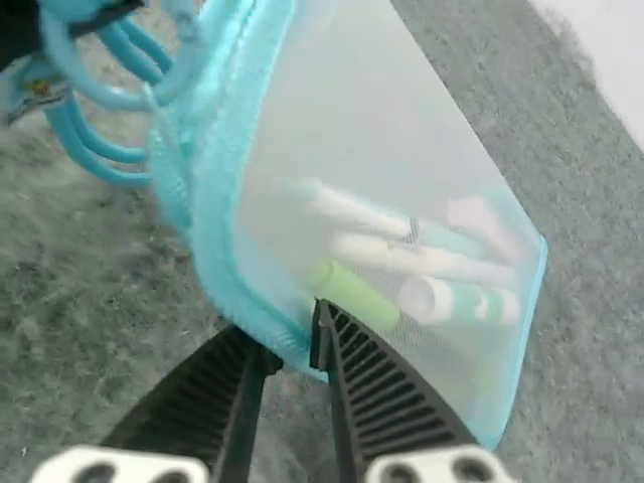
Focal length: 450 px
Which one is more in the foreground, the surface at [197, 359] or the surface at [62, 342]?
the surface at [197, 359]
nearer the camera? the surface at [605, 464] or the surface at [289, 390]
the surface at [289, 390]
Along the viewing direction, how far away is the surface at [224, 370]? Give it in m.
around 0.100 m
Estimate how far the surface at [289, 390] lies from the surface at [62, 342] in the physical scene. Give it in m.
around 0.090 m
